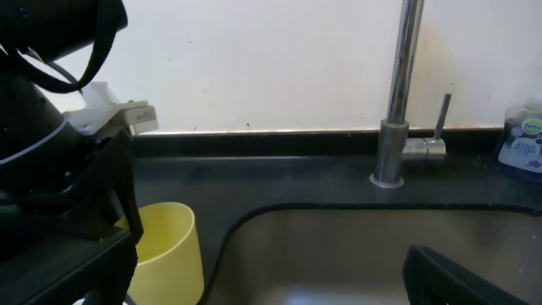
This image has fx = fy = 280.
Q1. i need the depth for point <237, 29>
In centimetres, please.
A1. I'd say 43.8 cm.

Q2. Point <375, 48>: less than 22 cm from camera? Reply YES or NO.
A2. NO

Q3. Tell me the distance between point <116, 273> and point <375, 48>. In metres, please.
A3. They're about 0.460 m apart.

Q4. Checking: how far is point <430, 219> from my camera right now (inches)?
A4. Around 13.7 in.

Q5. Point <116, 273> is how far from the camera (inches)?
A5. About 3.4 in from the camera.

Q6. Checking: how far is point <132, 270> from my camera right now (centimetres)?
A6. Around 9.7 cm.

